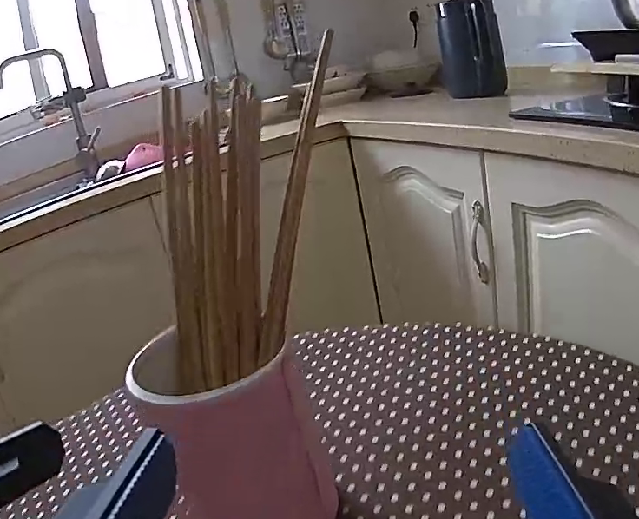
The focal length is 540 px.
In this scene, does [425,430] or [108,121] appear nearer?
[425,430]

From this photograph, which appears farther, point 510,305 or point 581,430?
point 510,305

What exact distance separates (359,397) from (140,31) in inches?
59.12

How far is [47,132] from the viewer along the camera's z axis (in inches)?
52.67

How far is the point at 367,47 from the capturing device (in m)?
1.702

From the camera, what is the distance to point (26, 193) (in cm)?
133.4

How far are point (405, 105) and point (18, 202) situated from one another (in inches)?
41.32

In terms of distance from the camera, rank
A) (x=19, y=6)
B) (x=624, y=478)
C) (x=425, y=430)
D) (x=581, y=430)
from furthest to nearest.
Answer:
(x=19, y=6) > (x=425, y=430) > (x=581, y=430) > (x=624, y=478)

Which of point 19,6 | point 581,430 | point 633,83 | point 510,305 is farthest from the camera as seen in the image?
point 19,6

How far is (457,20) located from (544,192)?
22.14 inches

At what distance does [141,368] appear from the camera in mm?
250

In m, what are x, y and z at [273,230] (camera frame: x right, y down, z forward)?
(-0.096, -0.061, 1.105)

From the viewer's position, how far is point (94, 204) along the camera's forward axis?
3.041 ft

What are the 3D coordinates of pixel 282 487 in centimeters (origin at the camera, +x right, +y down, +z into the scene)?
(-1.8, 10.4, 23.1)

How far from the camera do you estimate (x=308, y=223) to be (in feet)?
3.744

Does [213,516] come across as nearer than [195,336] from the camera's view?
Yes

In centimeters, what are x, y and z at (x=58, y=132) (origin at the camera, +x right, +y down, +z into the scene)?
(-73.2, -36.3, 134.9)

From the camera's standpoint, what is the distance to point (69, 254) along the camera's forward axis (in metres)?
0.922

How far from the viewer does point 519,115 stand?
76.8cm

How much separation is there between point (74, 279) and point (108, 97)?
76.8 cm

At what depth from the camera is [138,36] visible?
149.4 cm

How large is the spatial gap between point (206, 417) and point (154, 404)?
0.080 ft

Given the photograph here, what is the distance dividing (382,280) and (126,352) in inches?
23.27
